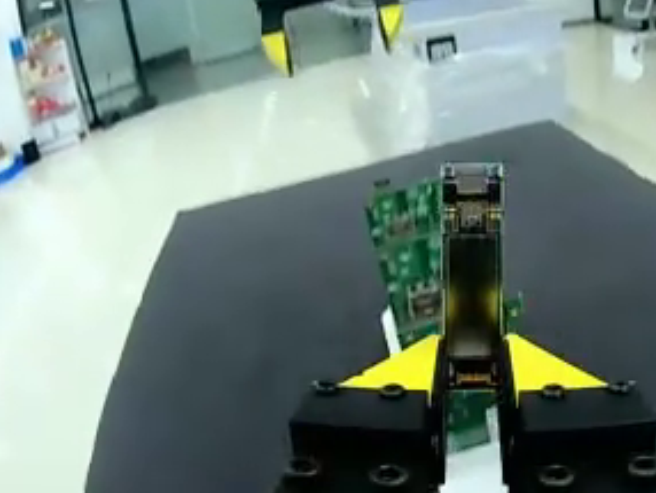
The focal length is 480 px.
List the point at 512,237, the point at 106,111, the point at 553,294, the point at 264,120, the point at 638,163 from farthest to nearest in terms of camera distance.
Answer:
the point at 106,111
the point at 264,120
the point at 638,163
the point at 512,237
the point at 553,294

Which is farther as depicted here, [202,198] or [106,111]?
[106,111]

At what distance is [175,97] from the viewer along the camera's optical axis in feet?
18.140

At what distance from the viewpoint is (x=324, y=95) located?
4.423 meters

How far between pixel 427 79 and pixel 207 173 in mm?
1801

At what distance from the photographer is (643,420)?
6.6 centimetres

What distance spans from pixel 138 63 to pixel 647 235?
6.216m

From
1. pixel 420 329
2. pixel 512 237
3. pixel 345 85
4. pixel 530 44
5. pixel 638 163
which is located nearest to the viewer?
pixel 420 329

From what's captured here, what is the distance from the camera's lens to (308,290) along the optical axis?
1.805ft

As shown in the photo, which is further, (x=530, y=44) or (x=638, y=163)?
(x=530, y=44)

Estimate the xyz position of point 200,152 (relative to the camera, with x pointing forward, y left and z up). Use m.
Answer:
(3.857, 1.076, 0.714)

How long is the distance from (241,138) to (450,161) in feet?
10.983

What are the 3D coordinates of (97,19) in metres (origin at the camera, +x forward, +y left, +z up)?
(5.284, 3.211, 2.609)

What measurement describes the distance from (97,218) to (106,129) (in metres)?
2.945

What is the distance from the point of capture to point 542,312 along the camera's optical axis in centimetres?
40.8

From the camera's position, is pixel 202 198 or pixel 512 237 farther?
pixel 202 198

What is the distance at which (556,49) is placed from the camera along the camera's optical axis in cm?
230.4

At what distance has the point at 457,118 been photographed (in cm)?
245.0

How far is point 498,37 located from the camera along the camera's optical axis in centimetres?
225.7

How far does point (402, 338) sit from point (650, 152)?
2544mm

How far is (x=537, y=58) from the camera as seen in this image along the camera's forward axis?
232.4 cm

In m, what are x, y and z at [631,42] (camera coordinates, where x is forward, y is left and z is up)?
(4.177, -3.263, 2.225)

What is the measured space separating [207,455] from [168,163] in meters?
3.762
